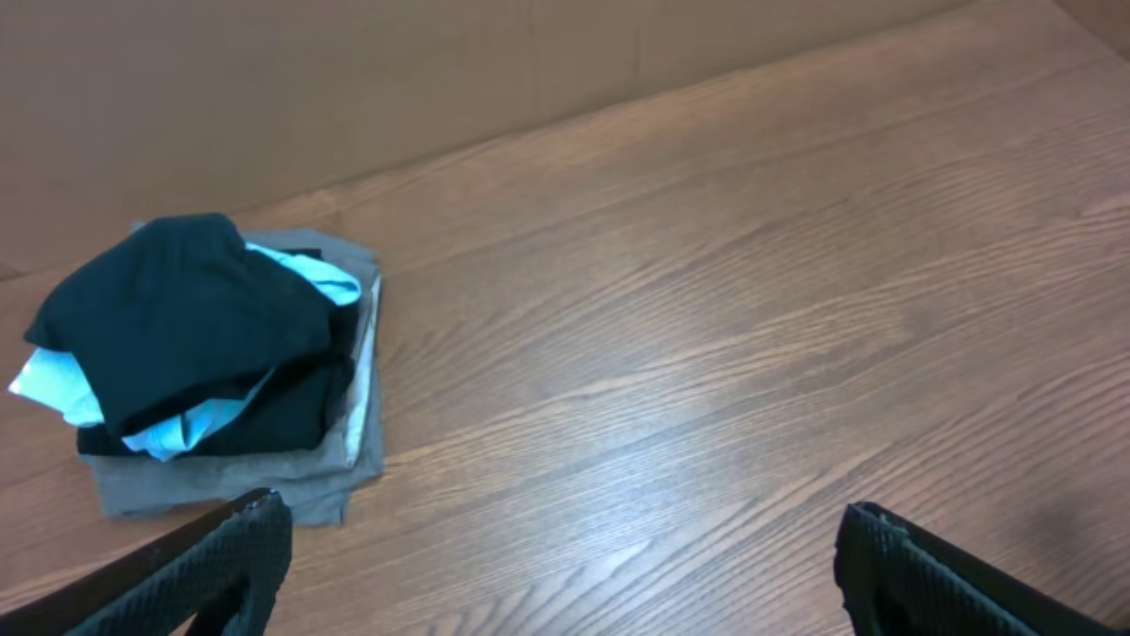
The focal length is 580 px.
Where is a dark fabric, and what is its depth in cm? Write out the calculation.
Location: (182, 315)
Edges: (90, 382), (273, 262)
Span in pixels = √((273 − 90)² + (382 − 262)²) = 219 px
True span ≈ 16.5 cm
Distance from the camera = focal length × true span / span in pixels = 580 × 16.5 / 219 = 43.7 cm
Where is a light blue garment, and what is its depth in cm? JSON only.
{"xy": [48, 382], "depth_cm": 46.1}
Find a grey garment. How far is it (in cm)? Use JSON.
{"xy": [315, 476], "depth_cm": 53.0}
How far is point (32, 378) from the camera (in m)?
0.464
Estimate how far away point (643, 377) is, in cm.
61.0
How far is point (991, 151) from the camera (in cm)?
75.0
